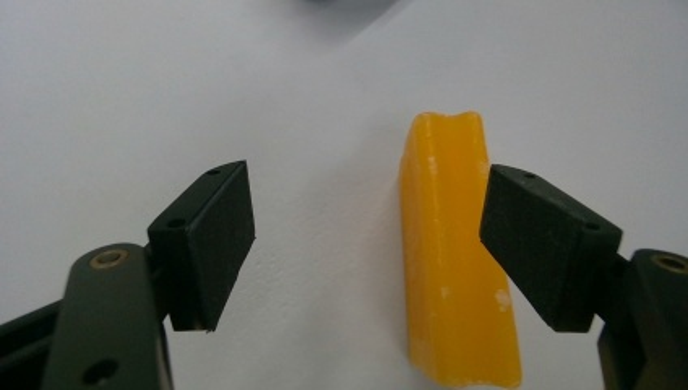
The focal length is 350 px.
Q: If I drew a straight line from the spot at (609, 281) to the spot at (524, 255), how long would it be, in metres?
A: Looks like 0.018 metres.
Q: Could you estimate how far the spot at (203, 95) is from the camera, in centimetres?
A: I'd estimate 23.4 centimetres.
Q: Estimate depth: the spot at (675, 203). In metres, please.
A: Close to 0.206 metres.
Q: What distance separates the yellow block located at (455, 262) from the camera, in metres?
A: I'd estimate 0.133 metres.
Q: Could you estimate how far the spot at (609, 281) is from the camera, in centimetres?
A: Somewhere near 7.2 centimetres.
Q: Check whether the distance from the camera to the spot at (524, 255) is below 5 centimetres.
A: Nope.
